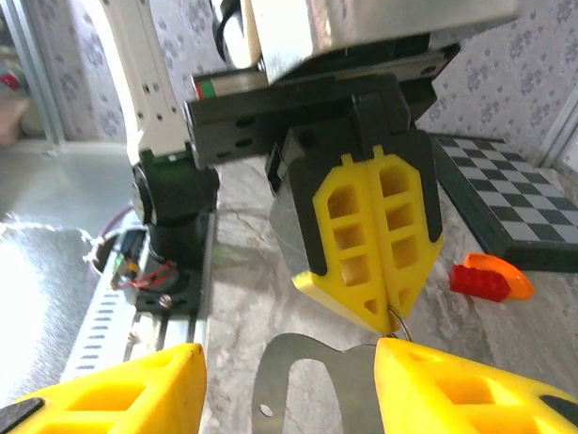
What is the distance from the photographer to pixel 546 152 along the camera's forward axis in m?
0.82

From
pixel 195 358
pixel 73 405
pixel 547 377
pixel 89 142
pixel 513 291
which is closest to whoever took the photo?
pixel 73 405

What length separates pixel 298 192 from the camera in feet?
0.38

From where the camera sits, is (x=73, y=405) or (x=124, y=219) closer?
(x=73, y=405)

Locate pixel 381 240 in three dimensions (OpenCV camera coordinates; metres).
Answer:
(0.031, 0.008, 0.124)

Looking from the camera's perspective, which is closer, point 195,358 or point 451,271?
point 195,358

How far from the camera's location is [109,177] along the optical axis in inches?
23.77

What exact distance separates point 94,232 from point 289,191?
1.517 feet

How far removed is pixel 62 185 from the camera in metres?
0.57

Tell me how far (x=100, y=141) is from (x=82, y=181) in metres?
0.13

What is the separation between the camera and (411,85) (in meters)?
0.15

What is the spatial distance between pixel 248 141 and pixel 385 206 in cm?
5.2

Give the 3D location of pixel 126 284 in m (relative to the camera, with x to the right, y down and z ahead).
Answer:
(-0.188, 0.078, 0.421)

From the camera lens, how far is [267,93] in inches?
4.51

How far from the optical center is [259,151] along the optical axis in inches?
5.53

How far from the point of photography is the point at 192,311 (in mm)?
410

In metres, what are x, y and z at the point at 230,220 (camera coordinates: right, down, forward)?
(-0.086, 0.006, 0.546)

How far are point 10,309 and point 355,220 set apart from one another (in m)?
0.43

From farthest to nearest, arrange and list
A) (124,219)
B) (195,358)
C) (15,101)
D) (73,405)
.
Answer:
(15,101), (124,219), (195,358), (73,405)

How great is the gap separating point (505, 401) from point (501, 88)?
2.683 ft

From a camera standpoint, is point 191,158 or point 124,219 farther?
point 124,219

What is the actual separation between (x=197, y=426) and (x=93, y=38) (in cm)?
68.3

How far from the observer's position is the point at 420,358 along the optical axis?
0.264ft
